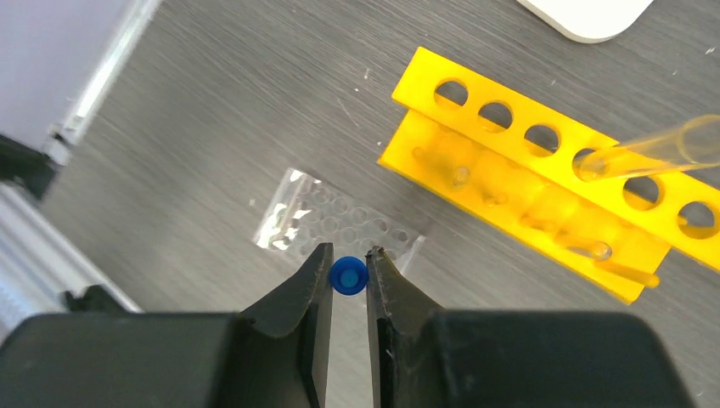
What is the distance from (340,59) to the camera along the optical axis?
349 millimetres

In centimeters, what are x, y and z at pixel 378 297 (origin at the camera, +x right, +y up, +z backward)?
(0.6, -2.3, -9.3)

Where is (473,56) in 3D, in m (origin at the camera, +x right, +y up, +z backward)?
(0.104, 0.134, -0.322)

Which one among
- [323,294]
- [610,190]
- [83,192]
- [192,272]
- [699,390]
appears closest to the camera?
[323,294]

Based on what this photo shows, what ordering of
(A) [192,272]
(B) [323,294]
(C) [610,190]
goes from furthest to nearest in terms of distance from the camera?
(A) [192,272] > (C) [610,190] > (B) [323,294]

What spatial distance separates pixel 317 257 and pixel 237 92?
0.30 metres

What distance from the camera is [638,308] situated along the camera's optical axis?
290 mm

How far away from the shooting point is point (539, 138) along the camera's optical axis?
307mm

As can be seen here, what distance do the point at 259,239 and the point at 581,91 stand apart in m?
0.32

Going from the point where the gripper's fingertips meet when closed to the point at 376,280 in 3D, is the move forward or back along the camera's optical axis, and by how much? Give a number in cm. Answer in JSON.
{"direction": "back", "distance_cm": 4.5}

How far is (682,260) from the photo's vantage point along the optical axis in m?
0.28

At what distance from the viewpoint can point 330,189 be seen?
0.35 m

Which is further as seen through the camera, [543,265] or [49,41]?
[49,41]

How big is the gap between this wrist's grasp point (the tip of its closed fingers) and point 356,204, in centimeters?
19.3

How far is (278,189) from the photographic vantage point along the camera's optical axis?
1.182ft

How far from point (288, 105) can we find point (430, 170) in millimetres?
154

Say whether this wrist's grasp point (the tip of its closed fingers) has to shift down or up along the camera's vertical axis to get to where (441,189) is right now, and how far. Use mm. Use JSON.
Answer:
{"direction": "up", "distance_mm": 35}

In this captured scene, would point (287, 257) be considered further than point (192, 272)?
No

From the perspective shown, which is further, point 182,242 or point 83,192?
point 83,192

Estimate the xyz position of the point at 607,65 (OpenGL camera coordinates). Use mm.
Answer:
(207, 117, -298)

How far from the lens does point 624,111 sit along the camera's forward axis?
29.5 cm

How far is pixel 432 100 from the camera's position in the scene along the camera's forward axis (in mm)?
240

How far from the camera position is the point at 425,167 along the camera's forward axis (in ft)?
1.03

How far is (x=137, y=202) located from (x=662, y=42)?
0.51 metres

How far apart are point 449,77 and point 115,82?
0.37 meters

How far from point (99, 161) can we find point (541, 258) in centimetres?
46.5

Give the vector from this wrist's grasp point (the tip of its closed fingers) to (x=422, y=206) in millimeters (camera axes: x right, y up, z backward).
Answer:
(63, 20, -180)
